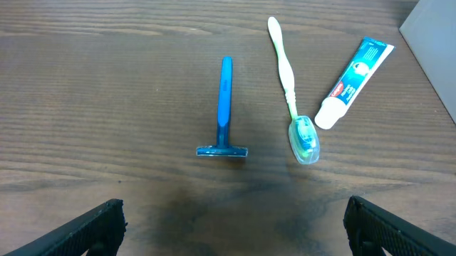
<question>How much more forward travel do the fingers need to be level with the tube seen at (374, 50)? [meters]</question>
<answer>That'd be 0.181 meters.</answer>
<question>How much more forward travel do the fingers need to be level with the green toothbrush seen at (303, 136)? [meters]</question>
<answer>That'd be 0.092 meters.</answer>
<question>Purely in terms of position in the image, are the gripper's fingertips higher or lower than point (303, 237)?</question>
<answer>In the image, the gripper's fingertips appear higher than point (303, 237).</answer>
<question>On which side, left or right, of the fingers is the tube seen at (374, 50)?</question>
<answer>Right.</answer>
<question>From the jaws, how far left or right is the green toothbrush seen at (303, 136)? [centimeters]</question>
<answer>Best guess: 5.9 centimeters right.</answer>
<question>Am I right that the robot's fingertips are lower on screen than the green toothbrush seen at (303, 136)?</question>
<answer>Yes.</answer>
